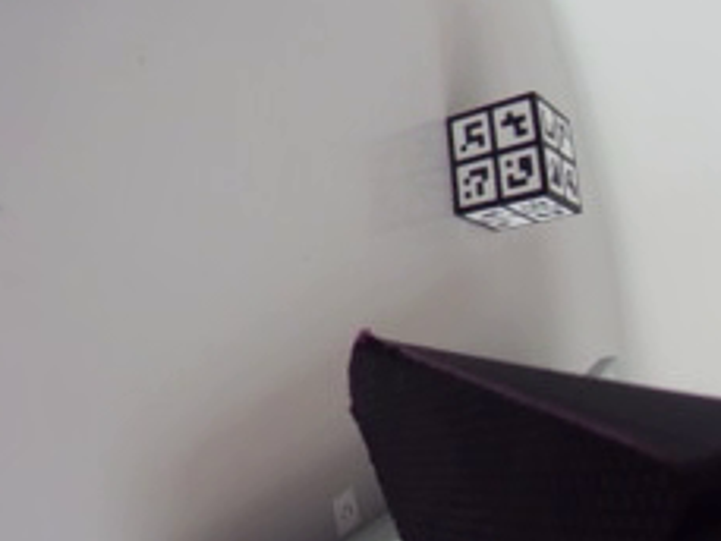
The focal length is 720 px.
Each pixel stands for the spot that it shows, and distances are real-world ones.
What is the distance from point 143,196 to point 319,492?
0.14 meters

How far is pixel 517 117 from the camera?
396 mm

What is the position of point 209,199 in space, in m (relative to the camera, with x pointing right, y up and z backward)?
(-0.055, 0.026, -0.257)

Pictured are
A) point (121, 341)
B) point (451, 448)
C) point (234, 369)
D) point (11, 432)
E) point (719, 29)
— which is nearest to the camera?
point (451, 448)

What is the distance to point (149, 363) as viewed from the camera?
0.23m

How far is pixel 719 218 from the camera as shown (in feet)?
2.14

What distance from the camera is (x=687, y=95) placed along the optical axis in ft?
2.10

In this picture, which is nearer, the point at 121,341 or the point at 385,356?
the point at 385,356

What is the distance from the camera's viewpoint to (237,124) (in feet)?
0.90

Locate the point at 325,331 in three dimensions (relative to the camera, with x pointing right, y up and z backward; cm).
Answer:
(-1.4, -2.6, -30.4)

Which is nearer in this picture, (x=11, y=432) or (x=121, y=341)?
(x=11, y=432)

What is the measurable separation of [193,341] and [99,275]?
0.146 feet

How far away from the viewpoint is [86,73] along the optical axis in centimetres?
21.8

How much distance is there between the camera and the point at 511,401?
7.5 cm

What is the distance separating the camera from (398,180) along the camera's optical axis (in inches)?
14.51

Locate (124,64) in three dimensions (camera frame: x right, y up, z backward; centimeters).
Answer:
(-8.1, 7.2, -23.2)

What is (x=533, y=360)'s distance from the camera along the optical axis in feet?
1.61

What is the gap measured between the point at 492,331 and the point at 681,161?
0.35 metres

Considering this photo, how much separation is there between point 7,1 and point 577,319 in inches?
19.81

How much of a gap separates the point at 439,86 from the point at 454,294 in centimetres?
12.6

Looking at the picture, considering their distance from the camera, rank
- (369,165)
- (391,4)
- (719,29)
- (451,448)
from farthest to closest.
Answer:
(719,29), (391,4), (369,165), (451,448)

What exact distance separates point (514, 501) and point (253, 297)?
8.12 inches
